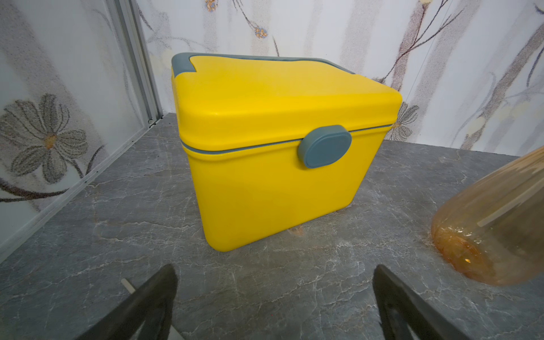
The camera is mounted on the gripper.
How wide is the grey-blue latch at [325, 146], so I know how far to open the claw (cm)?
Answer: Roughly 4.5 cm
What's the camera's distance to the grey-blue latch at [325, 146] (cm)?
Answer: Roughly 14.8 cm
